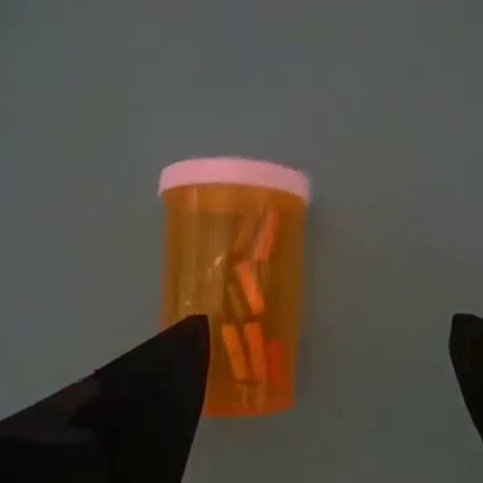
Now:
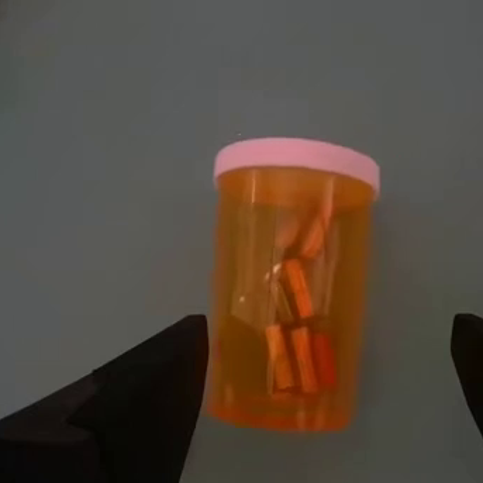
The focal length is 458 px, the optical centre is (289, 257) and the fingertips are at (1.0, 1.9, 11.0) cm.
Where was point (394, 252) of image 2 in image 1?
[324, 250]
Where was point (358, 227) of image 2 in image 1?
[293, 233]
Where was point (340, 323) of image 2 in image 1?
[281, 316]
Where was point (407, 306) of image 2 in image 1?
[338, 297]
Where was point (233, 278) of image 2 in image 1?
[178, 283]
